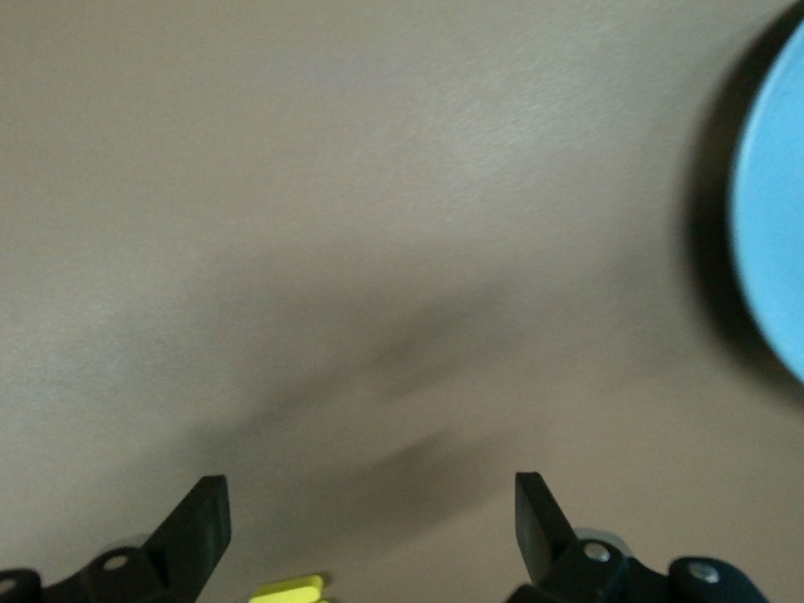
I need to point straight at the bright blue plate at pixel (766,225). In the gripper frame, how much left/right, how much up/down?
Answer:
right: 15.9 centimeters, then up: 8.7 centimeters
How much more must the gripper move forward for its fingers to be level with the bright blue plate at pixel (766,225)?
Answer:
about 4.1 centimeters
